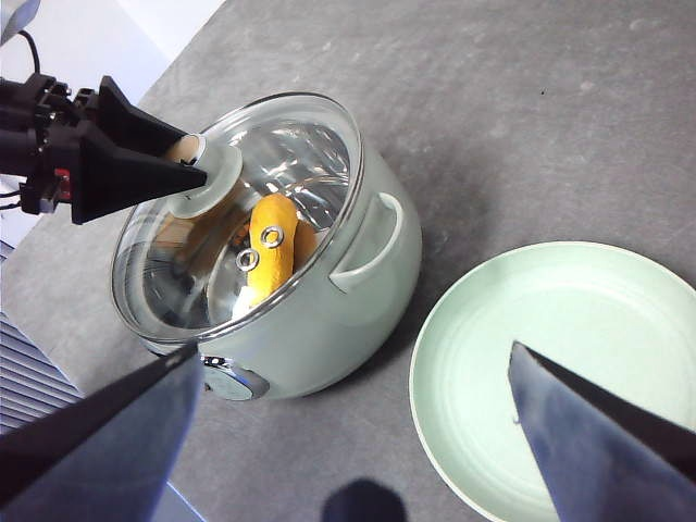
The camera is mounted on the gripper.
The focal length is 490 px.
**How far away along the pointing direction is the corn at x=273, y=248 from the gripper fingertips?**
26.4 centimeters

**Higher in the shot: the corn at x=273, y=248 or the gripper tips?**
the corn at x=273, y=248

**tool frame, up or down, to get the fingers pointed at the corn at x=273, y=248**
down

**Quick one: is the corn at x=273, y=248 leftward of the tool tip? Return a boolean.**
true

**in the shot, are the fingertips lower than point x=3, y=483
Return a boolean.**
false

